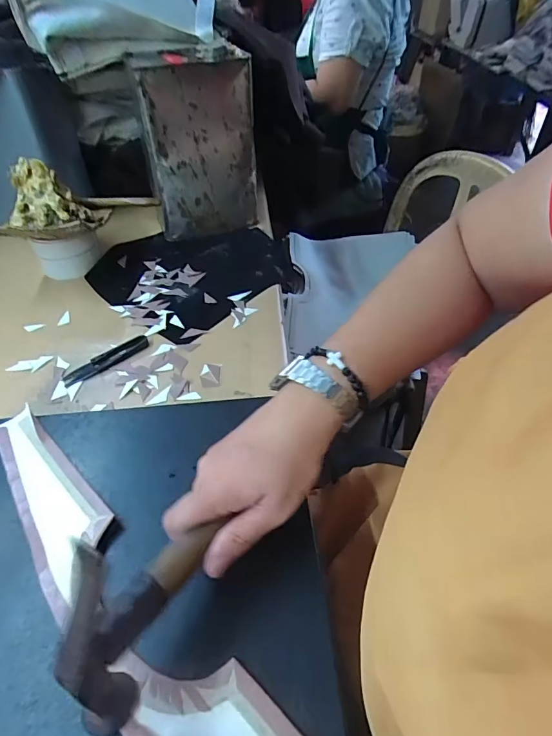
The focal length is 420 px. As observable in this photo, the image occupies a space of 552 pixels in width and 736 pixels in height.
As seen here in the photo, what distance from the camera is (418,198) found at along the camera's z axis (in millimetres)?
945

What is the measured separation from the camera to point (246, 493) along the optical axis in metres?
0.27

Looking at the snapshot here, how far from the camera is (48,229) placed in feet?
1.69

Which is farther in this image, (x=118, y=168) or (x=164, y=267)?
(x=118, y=168)

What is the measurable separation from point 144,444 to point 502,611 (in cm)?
31.3

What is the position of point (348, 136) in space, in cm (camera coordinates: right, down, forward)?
(18.8, -60.0, 109.8)

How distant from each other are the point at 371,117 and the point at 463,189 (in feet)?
1.37

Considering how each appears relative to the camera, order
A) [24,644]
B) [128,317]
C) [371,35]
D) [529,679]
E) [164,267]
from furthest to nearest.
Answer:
1. [371,35]
2. [164,267]
3. [128,317]
4. [24,644]
5. [529,679]

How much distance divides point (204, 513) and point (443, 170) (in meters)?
0.89

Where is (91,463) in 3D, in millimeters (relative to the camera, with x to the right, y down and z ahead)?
(-158, 82, 364)

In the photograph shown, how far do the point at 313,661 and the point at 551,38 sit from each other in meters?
2.13

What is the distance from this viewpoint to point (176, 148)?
1.914ft

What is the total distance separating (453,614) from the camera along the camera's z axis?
0.459 ft

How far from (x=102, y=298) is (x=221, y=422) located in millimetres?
285

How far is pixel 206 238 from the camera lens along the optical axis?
66.4 cm

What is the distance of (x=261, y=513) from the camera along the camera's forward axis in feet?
0.90

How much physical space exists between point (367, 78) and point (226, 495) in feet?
3.67

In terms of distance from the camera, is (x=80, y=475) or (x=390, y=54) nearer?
(x=80, y=475)

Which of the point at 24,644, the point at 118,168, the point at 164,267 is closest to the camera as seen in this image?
the point at 24,644

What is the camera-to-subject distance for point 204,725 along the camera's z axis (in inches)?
9.53

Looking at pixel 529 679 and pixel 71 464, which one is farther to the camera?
pixel 71 464

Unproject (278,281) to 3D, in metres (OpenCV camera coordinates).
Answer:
(0.004, -0.121, 0.594)

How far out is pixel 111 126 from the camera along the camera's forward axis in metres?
0.71
